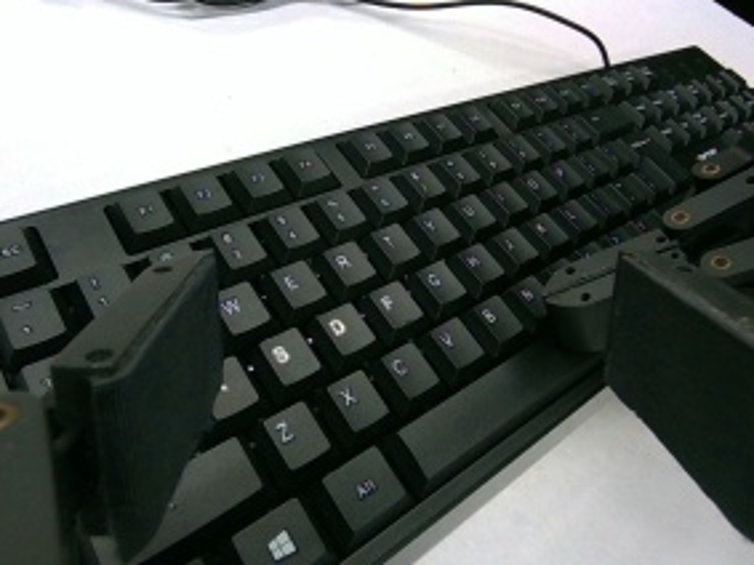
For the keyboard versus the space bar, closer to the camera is the space bar.
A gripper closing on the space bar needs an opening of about 0.016 m.
